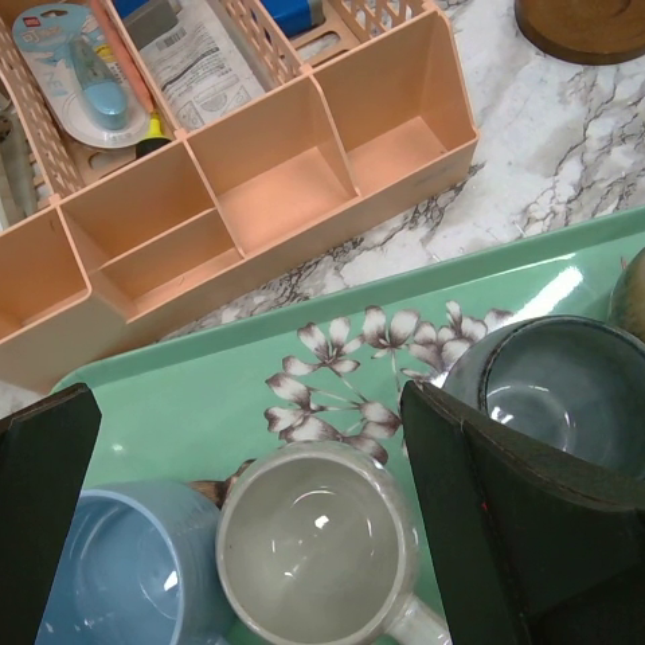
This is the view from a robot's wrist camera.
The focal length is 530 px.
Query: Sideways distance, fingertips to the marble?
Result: Right: 21.5 centimetres.
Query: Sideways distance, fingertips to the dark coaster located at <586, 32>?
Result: Right: 23.2 centimetres.
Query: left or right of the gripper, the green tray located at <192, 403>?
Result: Left.
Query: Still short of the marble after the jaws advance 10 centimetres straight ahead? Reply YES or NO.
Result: YES.
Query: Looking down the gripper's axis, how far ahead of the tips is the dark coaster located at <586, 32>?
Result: 31.5 centimetres.
